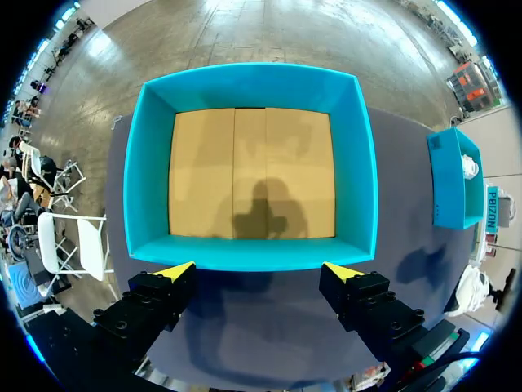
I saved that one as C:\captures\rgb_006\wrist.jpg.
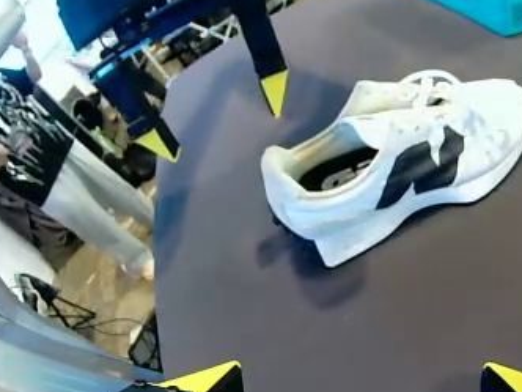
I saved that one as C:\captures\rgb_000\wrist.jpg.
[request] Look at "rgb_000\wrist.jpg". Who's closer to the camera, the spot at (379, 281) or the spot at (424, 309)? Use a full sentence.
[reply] Between the spot at (424, 309) and the spot at (379, 281), the nearer to the camera turns out to be the spot at (424, 309).
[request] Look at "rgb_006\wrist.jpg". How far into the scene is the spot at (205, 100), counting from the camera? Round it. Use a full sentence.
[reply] The distance from the camera to the spot at (205, 100) is 12 in.
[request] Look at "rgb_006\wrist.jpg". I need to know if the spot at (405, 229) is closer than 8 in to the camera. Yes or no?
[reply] No
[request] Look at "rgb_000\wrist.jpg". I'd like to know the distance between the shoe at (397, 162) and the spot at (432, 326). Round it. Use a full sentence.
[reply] The distance of the shoe at (397, 162) from the spot at (432, 326) is about 6 in.
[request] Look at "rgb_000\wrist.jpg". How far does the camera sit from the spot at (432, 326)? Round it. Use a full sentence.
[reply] The spot at (432, 326) is at a depth of 9 in.
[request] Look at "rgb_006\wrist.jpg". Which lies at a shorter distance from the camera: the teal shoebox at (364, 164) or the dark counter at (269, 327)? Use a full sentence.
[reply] Depth-wise, of the teal shoebox at (364, 164) and the dark counter at (269, 327), the nearer is the teal shoebox.
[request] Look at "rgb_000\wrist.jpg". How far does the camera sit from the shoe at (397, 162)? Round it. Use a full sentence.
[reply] The distance between the lens and the shoe at (397, 162) is 10 in.
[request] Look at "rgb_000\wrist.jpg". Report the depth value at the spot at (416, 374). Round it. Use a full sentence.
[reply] The spot at (416, 374) appears at a camera distance of 8 in.
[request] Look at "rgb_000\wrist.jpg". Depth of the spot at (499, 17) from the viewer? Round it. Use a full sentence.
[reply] The spot at (499, 17) appears at a camera distance of 14 in.
